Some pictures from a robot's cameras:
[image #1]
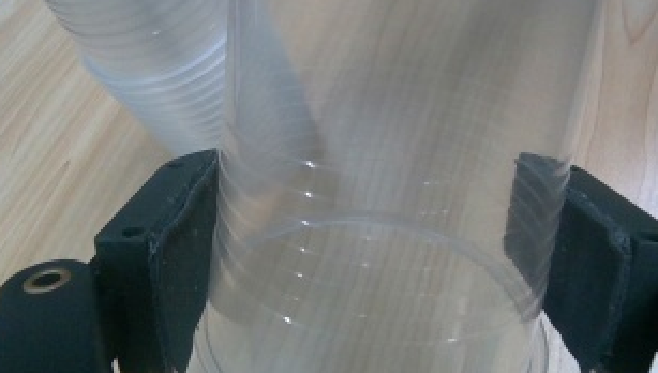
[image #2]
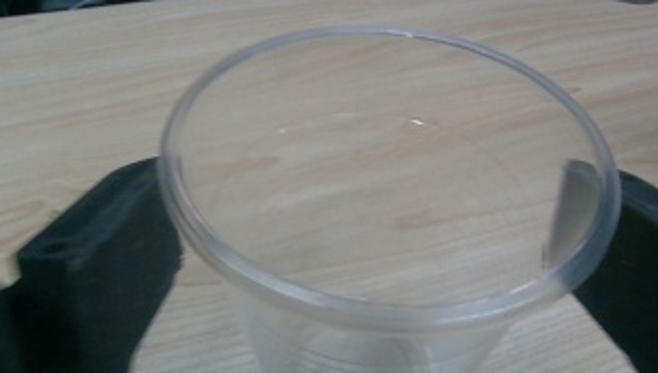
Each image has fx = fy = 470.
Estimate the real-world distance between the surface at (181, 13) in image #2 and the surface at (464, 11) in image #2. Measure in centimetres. 20.1 cm.
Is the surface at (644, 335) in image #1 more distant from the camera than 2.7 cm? Yep.
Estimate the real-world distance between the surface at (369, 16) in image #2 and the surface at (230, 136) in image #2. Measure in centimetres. 25.6 cm.
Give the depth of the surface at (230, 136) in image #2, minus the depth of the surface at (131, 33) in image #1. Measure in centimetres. -5.1 cm.
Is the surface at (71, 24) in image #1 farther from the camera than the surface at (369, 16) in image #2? Nope.
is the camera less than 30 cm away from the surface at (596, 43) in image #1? Yep.
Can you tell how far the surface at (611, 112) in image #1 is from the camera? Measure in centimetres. 21.2 cm.
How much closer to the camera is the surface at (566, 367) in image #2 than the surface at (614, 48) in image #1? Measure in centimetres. 8.3 cm.
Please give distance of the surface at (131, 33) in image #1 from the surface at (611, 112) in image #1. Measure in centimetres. 20.4 cm.
